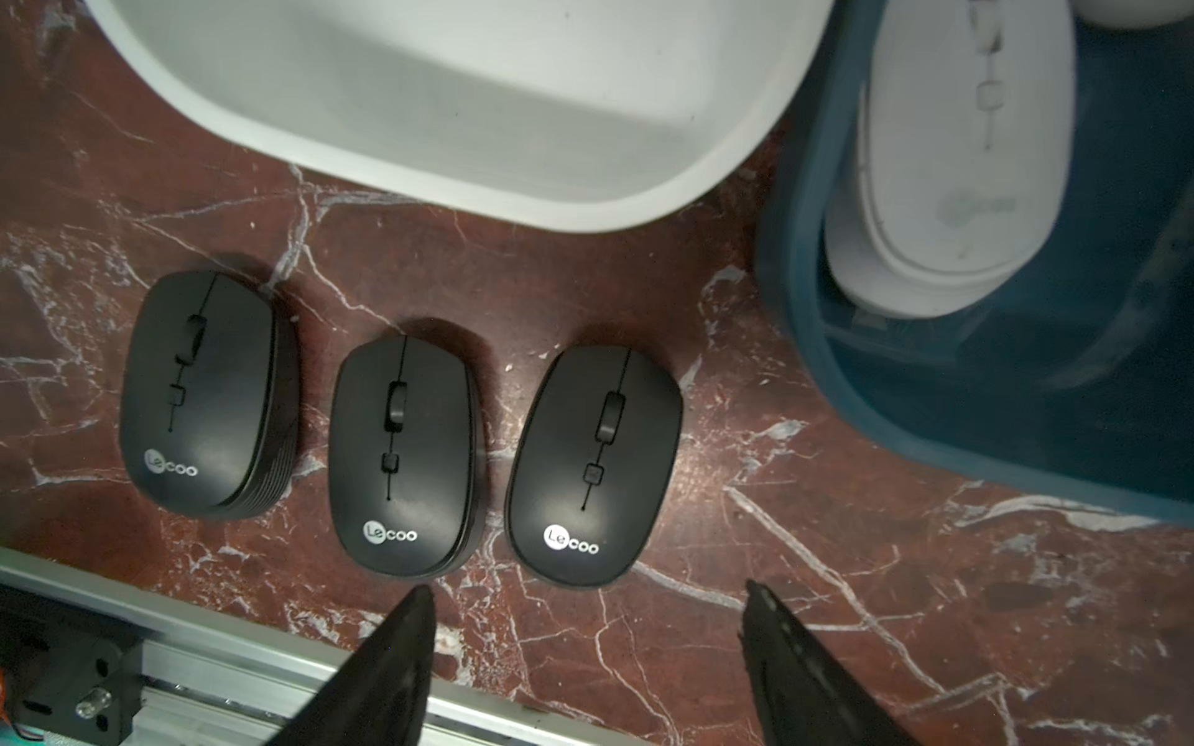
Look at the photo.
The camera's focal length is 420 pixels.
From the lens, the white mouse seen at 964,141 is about 0.115 m away.
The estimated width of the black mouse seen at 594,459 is 0.056 m.
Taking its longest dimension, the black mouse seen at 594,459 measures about 0.087 m.
